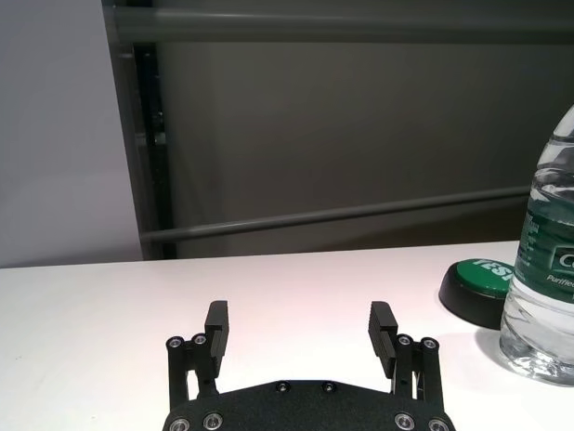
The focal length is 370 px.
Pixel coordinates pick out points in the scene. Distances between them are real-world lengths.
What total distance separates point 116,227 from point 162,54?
43.9 cm

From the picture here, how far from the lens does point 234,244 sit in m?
0.900

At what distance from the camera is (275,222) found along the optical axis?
2.219 feet

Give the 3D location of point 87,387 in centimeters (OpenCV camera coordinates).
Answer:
(-14.5, 12.6, 26.1)

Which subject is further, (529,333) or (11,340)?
(11,340)

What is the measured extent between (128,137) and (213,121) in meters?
0.336

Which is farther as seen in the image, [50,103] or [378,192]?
[378,192]

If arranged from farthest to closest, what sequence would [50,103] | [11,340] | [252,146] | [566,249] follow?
1. [252,146]
2. [50,103]
3. [11,340]
4. [566,249]

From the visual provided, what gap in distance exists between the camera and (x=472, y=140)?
94.9cm

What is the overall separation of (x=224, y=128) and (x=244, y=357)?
2.000 feet

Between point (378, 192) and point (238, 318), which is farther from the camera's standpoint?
point (378, 192)

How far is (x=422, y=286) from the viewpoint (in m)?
0.389

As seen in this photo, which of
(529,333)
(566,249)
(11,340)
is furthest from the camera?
(11,340)

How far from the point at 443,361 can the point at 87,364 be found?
27.8cm

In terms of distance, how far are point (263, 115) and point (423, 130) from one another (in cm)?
40.4

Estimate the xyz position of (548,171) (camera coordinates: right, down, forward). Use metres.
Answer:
(0.167, -0.028, 0.233)

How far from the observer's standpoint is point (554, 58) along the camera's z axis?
3.015 feet

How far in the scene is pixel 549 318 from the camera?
0.816ft

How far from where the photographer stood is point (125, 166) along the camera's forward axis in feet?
1.428

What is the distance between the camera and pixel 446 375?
0.882ft

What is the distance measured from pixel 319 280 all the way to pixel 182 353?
0.276 meters

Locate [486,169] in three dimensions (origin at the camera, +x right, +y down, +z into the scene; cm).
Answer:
(53.9, -12.5, 98.8)

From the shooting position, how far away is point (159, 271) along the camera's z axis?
42.6 cm
